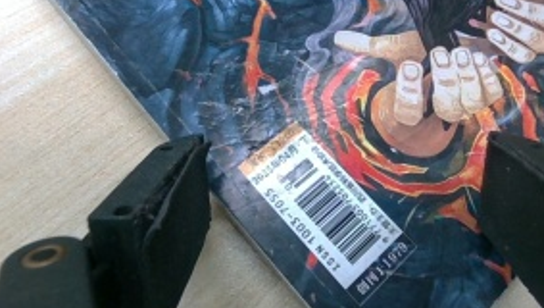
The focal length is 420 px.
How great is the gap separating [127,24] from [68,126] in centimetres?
3.3

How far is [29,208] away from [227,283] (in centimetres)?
5.7

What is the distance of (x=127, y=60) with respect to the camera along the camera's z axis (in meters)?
0.110

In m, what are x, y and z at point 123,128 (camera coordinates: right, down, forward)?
(-0.036, -0.007, 0.108)

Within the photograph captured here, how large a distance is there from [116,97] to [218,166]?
3.3 centimetres

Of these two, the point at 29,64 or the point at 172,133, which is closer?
the point at 172,133

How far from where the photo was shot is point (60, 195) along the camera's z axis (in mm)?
114

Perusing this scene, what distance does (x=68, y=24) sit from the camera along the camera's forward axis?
12.1cm

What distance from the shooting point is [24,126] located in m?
0.122

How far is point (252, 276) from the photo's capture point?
93 mm

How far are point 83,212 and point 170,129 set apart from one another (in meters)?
0.033

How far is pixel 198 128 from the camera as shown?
0.102 m

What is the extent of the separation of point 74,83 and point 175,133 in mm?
46

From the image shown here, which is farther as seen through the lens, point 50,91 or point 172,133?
point 50,91

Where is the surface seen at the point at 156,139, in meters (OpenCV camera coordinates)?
(-0.027, -0.004, 0.103)

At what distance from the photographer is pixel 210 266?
0.094 metres

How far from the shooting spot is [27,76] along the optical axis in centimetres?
12.9

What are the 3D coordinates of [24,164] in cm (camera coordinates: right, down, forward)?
(-6.5, 0.3, 11.7)

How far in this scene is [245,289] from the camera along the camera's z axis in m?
0.095
